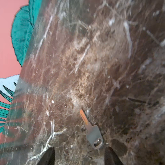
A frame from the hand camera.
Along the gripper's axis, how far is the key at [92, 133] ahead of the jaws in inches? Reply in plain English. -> About 1.4 inches.
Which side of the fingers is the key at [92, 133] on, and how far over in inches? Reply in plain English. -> It's 0.8 inches right.
